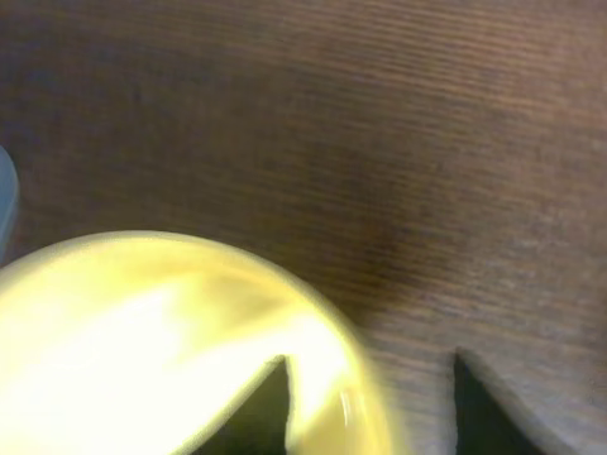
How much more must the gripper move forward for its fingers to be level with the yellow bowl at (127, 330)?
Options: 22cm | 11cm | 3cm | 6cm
3cm
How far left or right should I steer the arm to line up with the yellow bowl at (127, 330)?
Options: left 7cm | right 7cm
left 7cm
